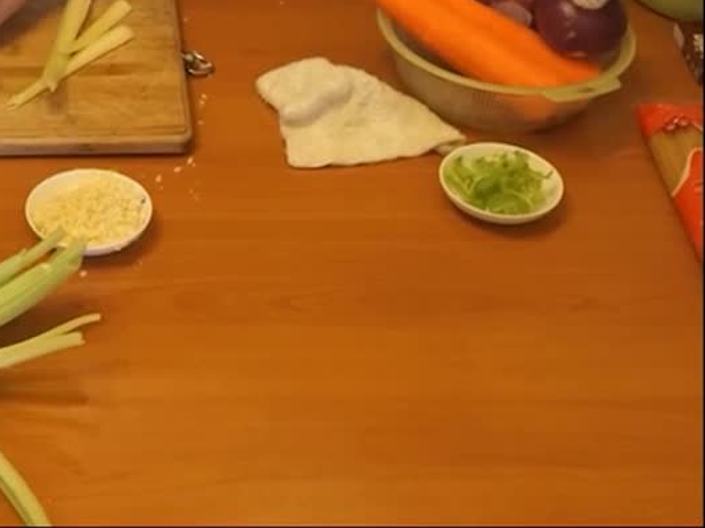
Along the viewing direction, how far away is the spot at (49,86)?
1.80 m.
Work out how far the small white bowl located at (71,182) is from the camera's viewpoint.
1.71 m.
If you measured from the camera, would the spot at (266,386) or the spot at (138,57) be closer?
The spot at (266,386).
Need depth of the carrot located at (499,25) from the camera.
1.78 m.
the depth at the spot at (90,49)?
1.85 m.
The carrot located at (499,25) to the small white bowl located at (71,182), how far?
0.40 m.
